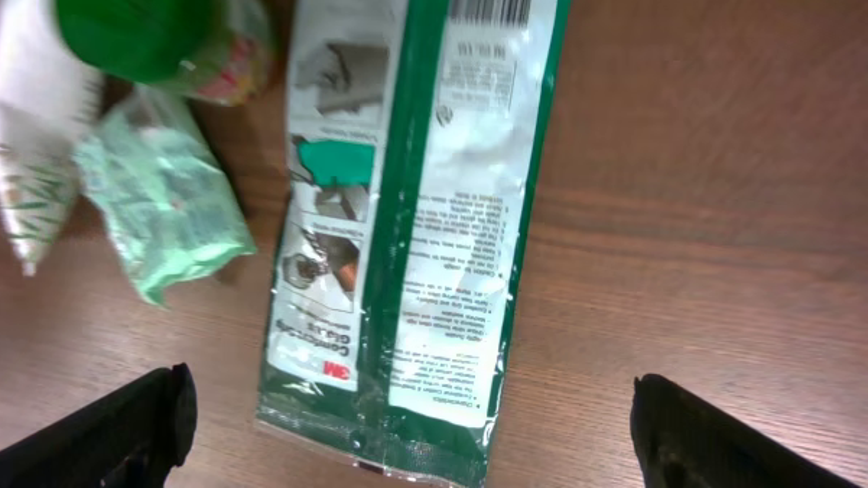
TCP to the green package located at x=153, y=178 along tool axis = 6.9 inches
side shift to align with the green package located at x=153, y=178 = 5.5 inches to the left
